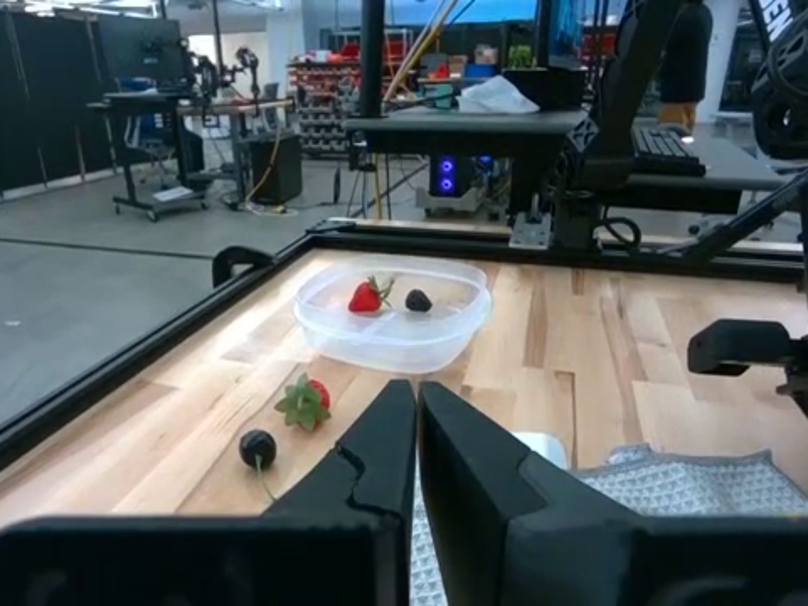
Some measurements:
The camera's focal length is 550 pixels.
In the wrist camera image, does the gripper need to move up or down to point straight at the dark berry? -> down
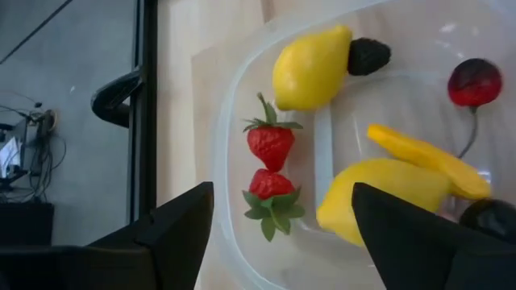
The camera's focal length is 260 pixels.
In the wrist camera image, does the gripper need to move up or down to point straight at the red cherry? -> up
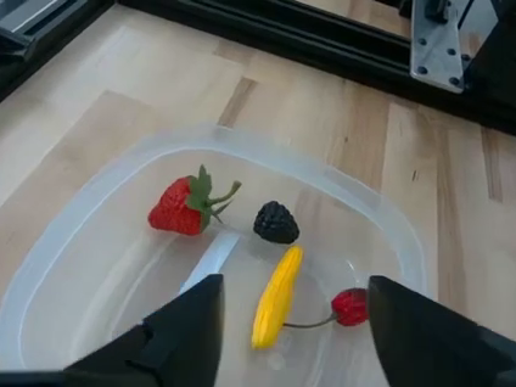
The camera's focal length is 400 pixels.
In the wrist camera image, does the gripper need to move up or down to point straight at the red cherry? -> down
